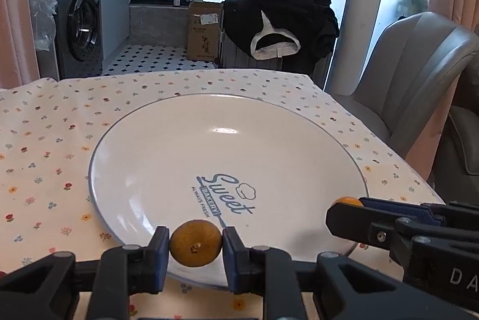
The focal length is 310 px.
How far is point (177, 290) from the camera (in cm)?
18.4
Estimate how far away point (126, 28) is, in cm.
245.0
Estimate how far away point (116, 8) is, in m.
2.112
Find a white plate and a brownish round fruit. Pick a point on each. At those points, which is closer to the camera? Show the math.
White plate: pixel (250, 166), depth ≈ 27.4 cm
Brownish round fruit: pixel (196, 240), depth ≈ 13.4 cm
Compare the depths: 13.4 < 27.4
Answer: brownish round fruit
